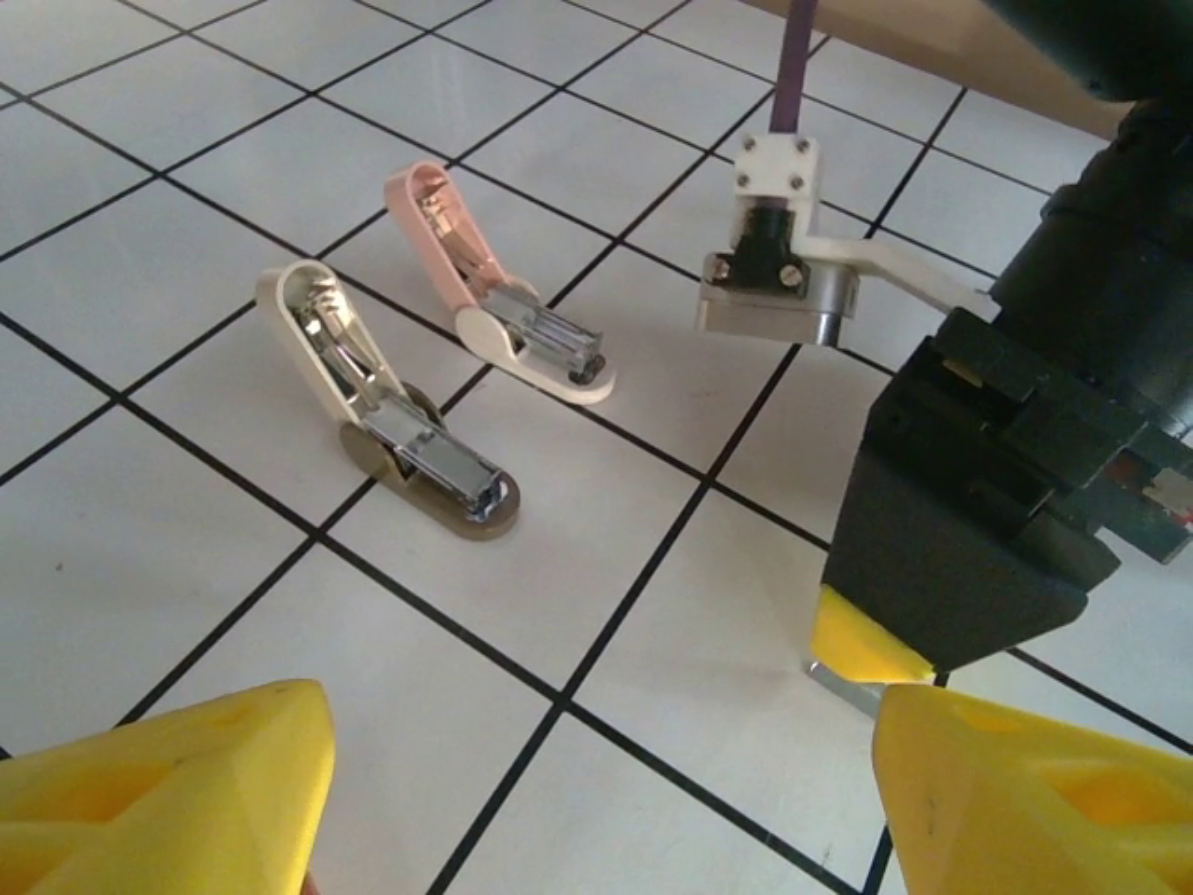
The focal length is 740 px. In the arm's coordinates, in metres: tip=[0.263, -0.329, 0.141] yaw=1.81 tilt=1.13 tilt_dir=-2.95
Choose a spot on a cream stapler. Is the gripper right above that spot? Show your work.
Cream stapler: pixel (384, 420)
Spot straight below the gripper: (547, 881)
Gap right in the picture ≈ -0.063 m
Gap up in the picture ≈ 0.133 m
Picture right, in the arm's axes = (cos(yaw), sin(yaw)) = (cos(1.81), sin(1.81)) = (-0.237, 0.972)
Picture up, in the arm's axes = (-sin(yaw), cos(yaw)) = (-0.972, -0.237)
Move = gap right × picture right + gap up × picture up = -0.063 × (-0.237, 0.972) + 0.133 × (-0.972, -0.237) = (-0.114, -0.093) m
Goal = tip + move = (0.263, -0.329) + (-0.114, -0.093) = (0.149, -0.422) m
Length of the move = √((-0.114)² + (-0.093)²) = 0.147 m
Lined up (within 0.02 m)? 0.147 ≥ 0.02, so no
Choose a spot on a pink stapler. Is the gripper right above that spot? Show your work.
Pink stapler: pixel (502, 299)
Spot straight below the gripper: (547, 881)
Gap right in the picture ≈ -0.029 m
Gap up in the picture ≈ 0.195 m
Picture right, in the arm's axes = (cos(yaw), sin(yaw)) = (cos(1.81), sin(1.81)) = (-0.237, 0.972)
Picture up, in the arm's axes = (-sin(yaw), cos(yaw)) = (-0.972, -0.237)
Move = gap right × picture right + gap up × picture up = -0.029 × (-0.237, 0.972) + 0.195 × (-0.972, -0.237) = (-0.183, -0.074) m
Goal = tip + move = (0.263, -0.329) + (-0.183, -0.074) = (0.080, -0.403) m
Length of the move = √((-0.183)² + (-0.074)²) = 0.197 m
Lined up (within 0.02 m)? 0.197 ≥ 0.02, so no
